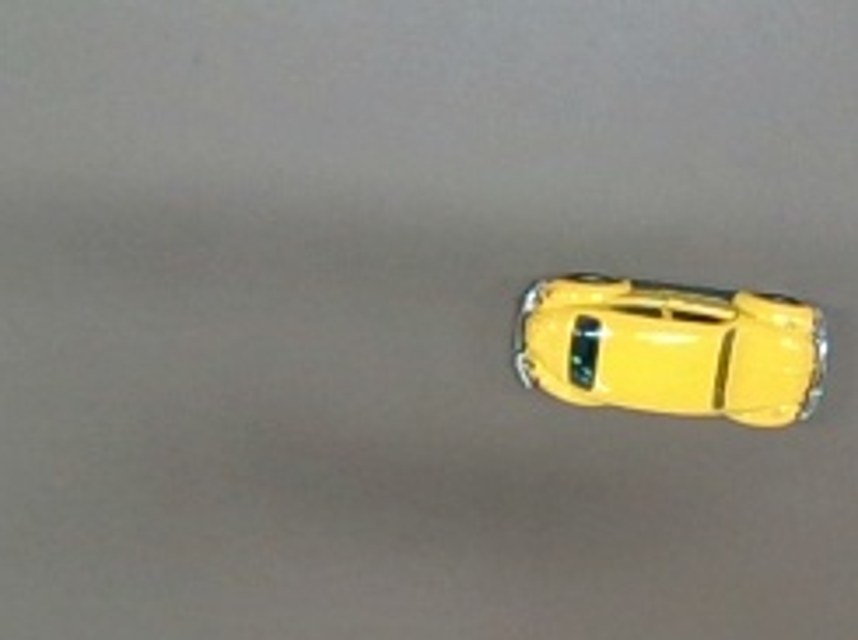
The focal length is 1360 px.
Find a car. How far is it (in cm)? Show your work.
Location: (667, 351)
Edge pixels: (520, 331), (826, 369)
Size in pixels = sqrt((826 - 520)^2 + (369 - 331)^2) = 308 px
Real size: about 11.3 cm
Distance from the camera = focal length * real size / size in pixels = 1360 * 11.3 / 308 = 49.9 cm
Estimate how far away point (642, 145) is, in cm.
49.6
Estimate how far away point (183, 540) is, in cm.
52.7
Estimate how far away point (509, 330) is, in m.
0.511
